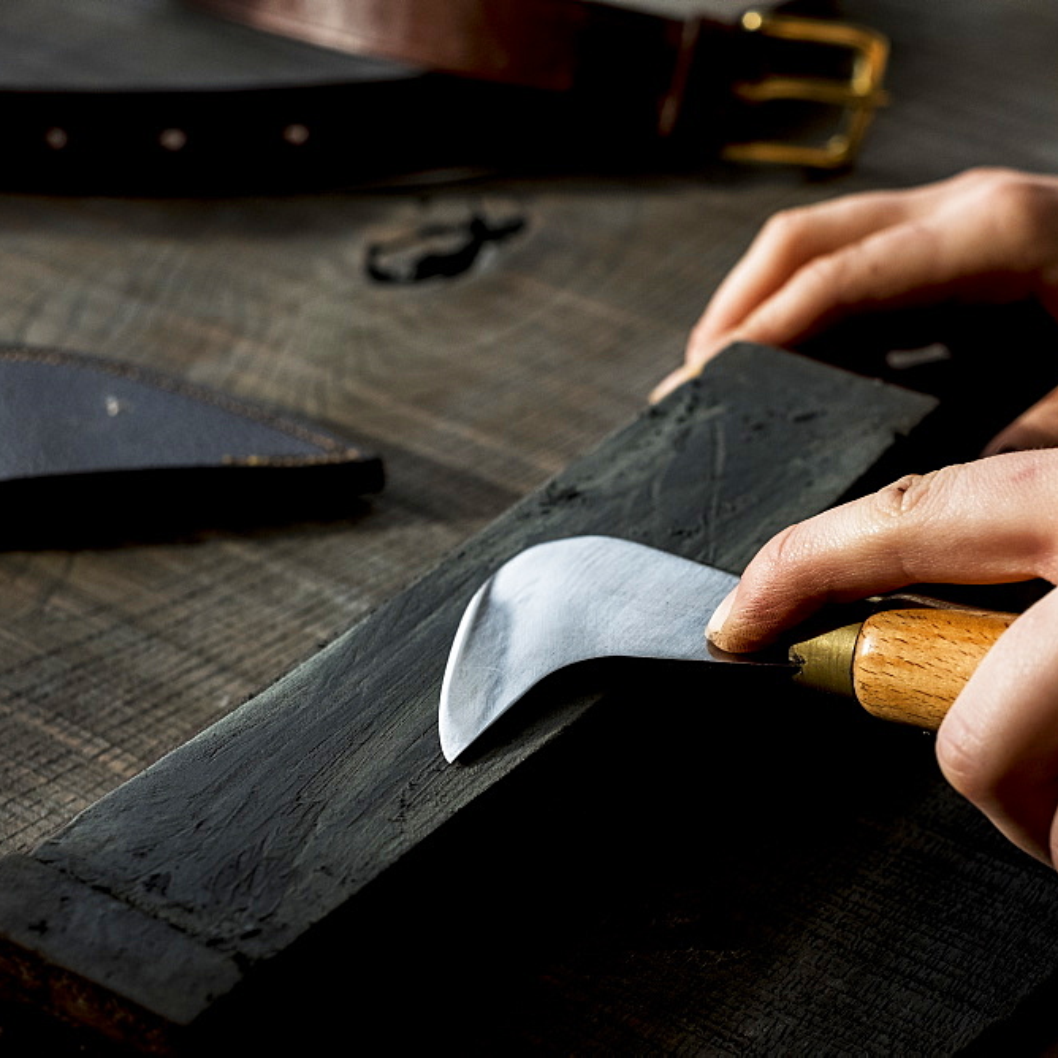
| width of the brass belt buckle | 4.6 centimeters |
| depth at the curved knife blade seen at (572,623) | 38.6 centimeters |
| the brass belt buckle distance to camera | 63.5 centimeters |
